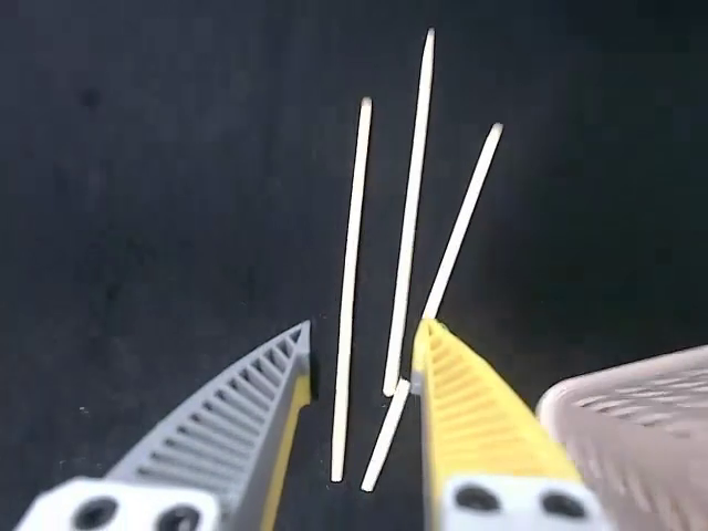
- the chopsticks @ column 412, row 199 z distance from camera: 25.5 cm
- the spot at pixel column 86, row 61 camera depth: 26.9 cm
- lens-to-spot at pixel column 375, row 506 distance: 23.4 cm
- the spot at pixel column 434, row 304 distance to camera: 24.6 cm
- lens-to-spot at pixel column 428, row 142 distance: 25.8 cm
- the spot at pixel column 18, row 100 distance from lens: 26.9 cm
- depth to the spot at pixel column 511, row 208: 25.0 cm
